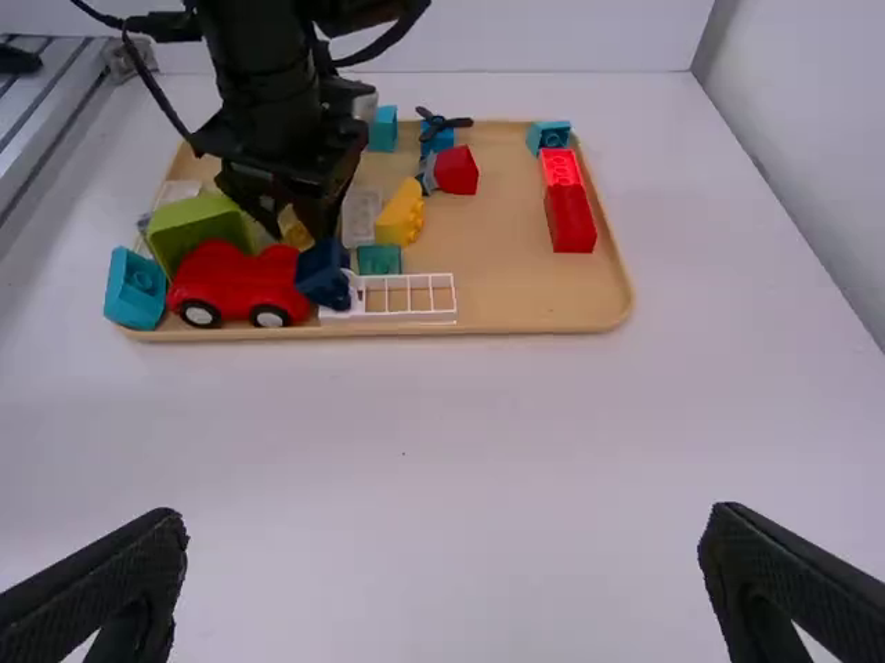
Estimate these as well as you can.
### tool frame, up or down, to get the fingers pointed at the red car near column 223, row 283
Move down.

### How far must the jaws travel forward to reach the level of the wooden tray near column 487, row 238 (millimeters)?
371 mm.

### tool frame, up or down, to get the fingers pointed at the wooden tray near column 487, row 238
Shift down.

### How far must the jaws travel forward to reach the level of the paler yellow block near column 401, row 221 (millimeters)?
345 mm.

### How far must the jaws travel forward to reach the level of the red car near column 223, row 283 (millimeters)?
273 mm.

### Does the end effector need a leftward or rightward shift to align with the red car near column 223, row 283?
Hmm, left.

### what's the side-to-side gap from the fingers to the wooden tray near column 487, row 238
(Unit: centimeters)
Should be 3.3 cm to the right.

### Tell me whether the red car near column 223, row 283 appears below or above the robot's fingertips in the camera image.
In the camera image, the red car near column 223, row 283 is above the robot's fingertips.

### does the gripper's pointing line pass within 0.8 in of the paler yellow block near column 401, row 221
No.

